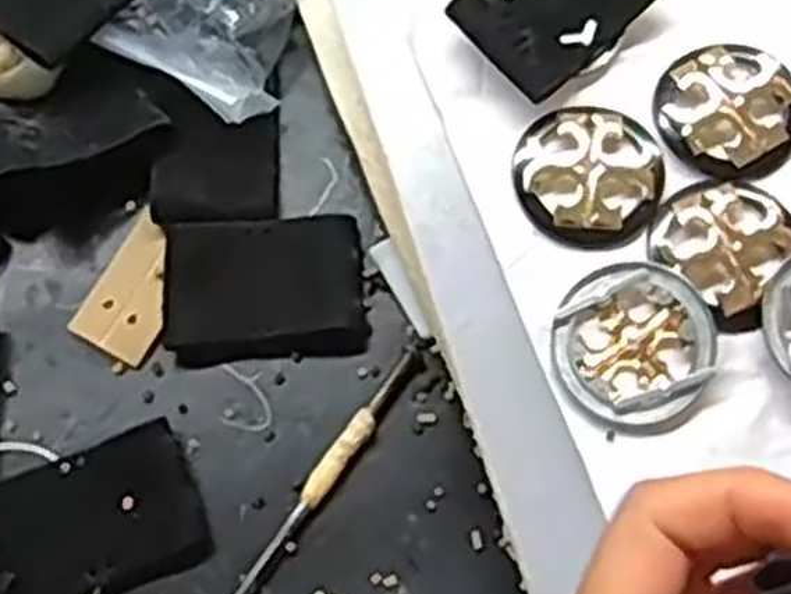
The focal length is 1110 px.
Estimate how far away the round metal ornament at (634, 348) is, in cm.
30.9
